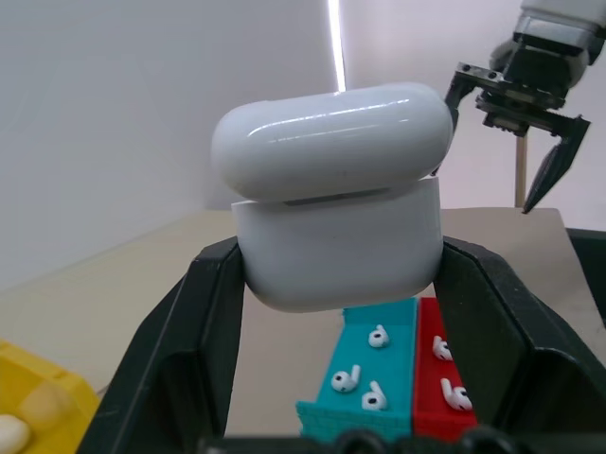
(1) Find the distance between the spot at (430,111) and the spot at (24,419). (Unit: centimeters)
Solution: ~34.6 centimeters
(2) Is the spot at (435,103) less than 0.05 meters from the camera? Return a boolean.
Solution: false
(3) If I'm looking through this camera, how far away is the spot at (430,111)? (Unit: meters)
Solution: ~0.073 meters
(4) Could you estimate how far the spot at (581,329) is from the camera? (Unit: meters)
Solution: ~0.307 meters
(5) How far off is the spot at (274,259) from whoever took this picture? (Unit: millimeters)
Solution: ~87 millimeters
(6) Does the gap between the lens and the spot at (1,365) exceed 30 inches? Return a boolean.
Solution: false
